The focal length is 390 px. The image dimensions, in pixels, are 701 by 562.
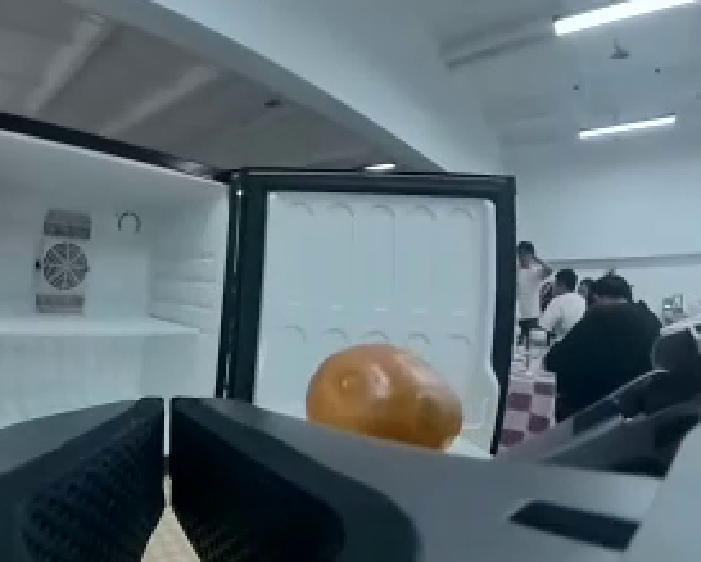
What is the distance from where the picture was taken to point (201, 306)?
0.601 metres

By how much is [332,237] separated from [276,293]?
0.118 m

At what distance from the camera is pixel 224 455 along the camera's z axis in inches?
3.47

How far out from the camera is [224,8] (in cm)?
151.1

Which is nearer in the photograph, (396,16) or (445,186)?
(445,186)

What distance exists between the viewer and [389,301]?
607mm

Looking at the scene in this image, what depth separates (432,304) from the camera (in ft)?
2.020

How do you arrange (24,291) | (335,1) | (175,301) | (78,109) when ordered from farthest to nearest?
(78,109), (335,1), (175,301), (24,291)

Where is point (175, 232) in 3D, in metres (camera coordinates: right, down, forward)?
(-0.303, -0.083, 0.643)

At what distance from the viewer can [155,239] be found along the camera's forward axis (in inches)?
26.58

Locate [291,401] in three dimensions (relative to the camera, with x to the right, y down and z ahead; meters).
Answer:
(-0.078, 0.178, 0.581)

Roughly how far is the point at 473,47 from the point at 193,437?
472.5 centimetres

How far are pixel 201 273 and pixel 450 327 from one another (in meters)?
0.388

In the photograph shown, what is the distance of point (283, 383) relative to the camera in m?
0.580

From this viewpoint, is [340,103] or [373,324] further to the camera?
[340,103]

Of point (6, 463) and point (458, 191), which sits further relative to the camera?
point (458, 191)

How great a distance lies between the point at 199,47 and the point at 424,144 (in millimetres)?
2240

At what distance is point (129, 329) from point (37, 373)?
0.180 metres

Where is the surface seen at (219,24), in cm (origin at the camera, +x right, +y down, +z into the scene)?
(-50.7, -118.1, 148.5)

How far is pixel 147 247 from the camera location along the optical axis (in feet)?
2.223

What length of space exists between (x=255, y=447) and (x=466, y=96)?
5.103 meters

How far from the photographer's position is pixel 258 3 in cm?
170.8

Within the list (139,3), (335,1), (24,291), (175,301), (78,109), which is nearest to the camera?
(24,291)
